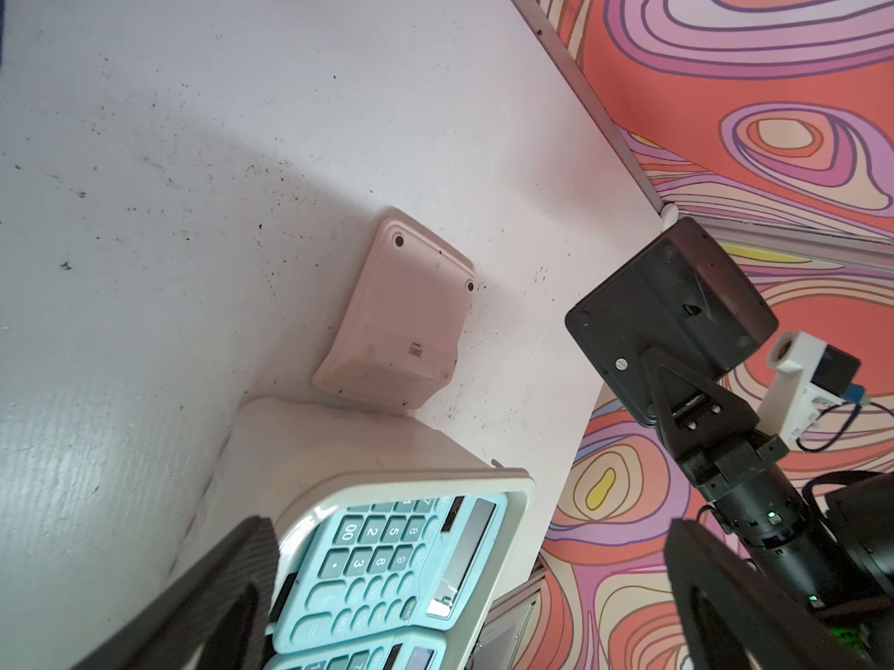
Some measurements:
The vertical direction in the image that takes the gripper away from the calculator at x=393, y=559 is up.
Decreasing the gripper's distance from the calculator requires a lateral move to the left.
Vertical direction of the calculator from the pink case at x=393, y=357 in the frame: down
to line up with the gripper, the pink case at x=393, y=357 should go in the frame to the right.
